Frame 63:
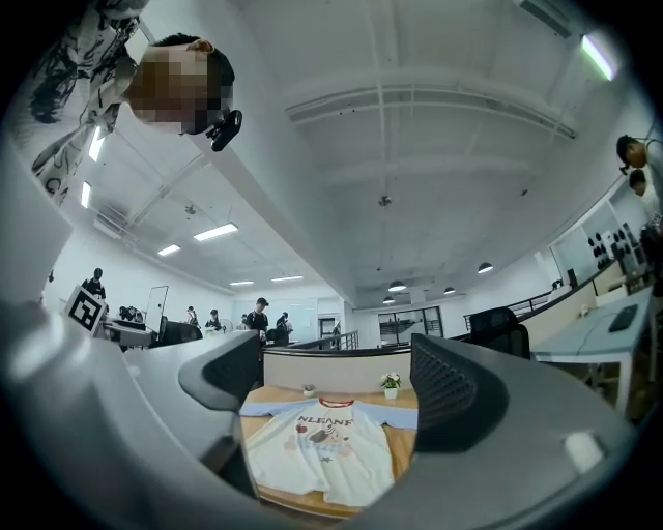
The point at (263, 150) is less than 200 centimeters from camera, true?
yes
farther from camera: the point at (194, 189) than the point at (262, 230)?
no
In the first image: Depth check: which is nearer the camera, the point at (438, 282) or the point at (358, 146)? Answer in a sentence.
The nearer to the camera, of the point at (438, 282) and the point at (358, 146), is the point at (358, 146).
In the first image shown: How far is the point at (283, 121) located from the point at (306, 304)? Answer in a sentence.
The 3D distance between the point at (283, 121) and the point at (306, 304) comes to 544 centimeters.
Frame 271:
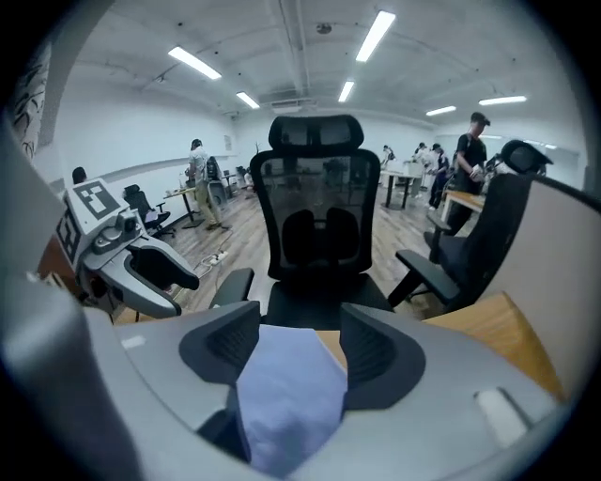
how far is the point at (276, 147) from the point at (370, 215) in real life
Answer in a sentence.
Going straight from the point at (370, 215) to the point at (276, 147) covers 48 centimeters.
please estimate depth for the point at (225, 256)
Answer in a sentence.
The distance from the camera to the point at (225, 256) comes out to 167 centimeters.
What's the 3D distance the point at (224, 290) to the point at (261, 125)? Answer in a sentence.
The point at (261, 125) lies at a distance from the point at (224, 290) of about 601 centimeters.
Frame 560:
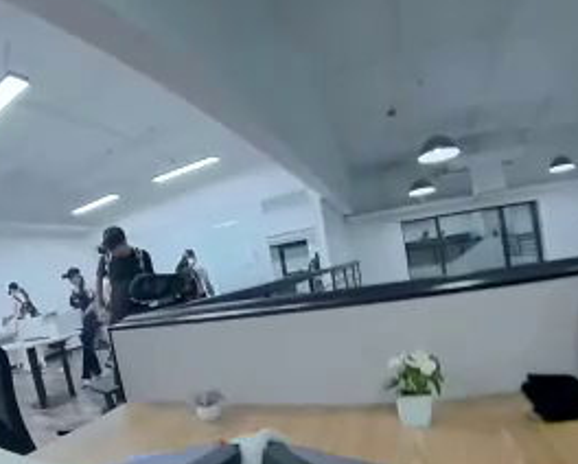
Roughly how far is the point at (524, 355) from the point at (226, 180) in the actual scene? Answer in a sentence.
The distance from the point at (524, 355) to the point at (226, 180) is 559 centimeters.
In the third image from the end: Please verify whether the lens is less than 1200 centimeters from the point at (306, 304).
yes
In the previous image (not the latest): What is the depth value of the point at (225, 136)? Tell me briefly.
The depth of the point at (225, 136) is 434 centimeters.
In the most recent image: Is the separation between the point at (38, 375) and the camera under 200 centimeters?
no
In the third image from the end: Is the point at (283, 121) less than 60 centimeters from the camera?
no
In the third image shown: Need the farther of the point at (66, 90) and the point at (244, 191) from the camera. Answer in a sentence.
Between the point at (66, 90) and the point at (244, 191), the greater distance from the camera belongs to the point at (244, 191).
